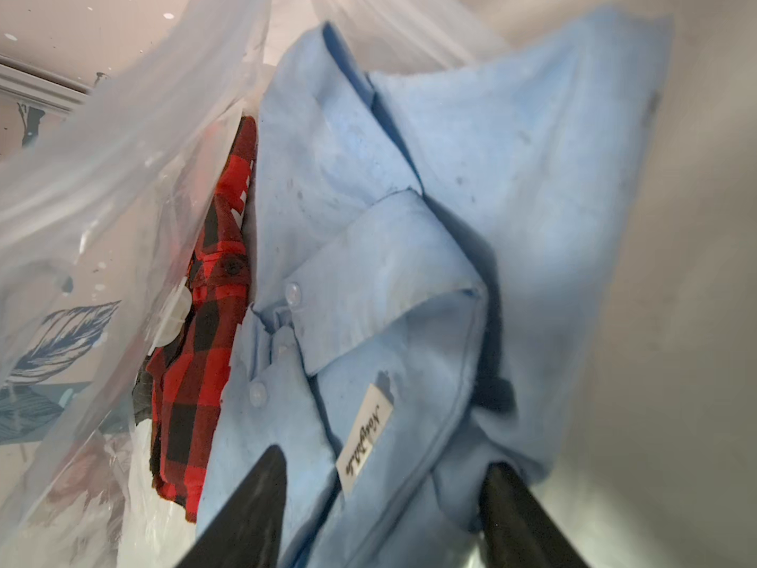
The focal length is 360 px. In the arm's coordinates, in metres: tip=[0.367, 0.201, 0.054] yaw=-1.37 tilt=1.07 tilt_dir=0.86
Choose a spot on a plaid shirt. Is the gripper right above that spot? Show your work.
Plaid shirt: at (197, 341)
Where the gripper would land: (467, 445)
Offset right in the picture ≈ -0.239 m
Offset up in the picture ≈ 0.047 m
Picture right, in the arm's axes = (cos(yaw), sin(yaw)) = (cos(-1.37), sin(-1.37)) = (0.199, -0.980)
Picture up, in the arm's axes = (-sin(yaw), cos(yaw)) = (0.980, 0.199)
Move = offset right · picture right + offset up · picture up = -0.239 · (0.199, -0.980) + 0.047 · (0.980, 0.199) = (-0.002, 0.244) m
Goal = tip + move = (0.367, 0.201) + (-0.002, 0.244) = (0.365, 0.445) m
Length of the move = √((-0.002)² + 0.244²) = 0.244 m
Lined up (within 0.02 m)? 0.244 ≥ 0.02, so no
